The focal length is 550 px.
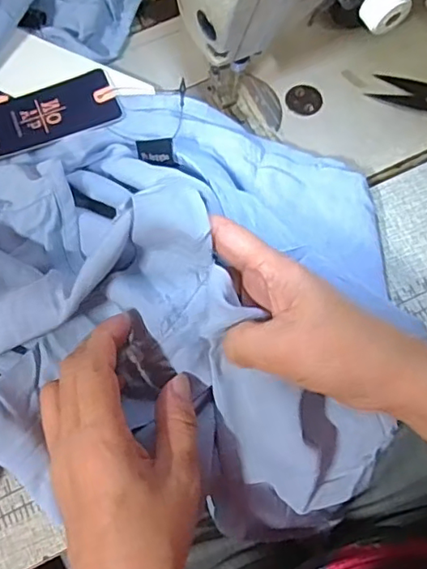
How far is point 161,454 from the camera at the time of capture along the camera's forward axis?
259 mm

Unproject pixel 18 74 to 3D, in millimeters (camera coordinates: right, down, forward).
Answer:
(-133, -141, 368)

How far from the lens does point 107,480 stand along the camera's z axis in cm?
23.6

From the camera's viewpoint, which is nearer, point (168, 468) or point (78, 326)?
point (168, 468)

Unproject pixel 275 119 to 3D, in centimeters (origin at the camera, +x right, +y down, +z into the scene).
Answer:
(4.0, -11.0, 37.9)

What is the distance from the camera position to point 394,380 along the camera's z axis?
9.96 inches

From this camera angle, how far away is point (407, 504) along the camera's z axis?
466mm

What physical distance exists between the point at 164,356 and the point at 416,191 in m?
0.198

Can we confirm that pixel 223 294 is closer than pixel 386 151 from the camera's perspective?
Yes

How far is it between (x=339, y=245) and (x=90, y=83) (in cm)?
19.4

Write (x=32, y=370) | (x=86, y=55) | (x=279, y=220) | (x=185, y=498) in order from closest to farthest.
(x=185, y=498) → (x=32, y=370) → (x=279, y=220) → (x=86, y=55)

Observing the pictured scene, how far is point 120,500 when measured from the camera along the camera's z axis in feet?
0.766

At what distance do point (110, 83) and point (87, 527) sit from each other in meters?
0.274

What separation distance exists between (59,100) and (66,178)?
0.263ft

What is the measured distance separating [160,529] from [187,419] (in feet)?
0.176

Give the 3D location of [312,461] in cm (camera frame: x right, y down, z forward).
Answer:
(5.0, 9.2, 28.9)

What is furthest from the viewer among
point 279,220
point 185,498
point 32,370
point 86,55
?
point 86,55

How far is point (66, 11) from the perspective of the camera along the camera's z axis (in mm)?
381

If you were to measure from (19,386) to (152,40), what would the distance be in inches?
10.32

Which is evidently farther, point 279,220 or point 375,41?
point 375,41

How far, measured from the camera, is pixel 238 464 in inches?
11.65

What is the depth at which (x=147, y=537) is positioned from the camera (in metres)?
0.233

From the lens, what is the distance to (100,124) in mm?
358
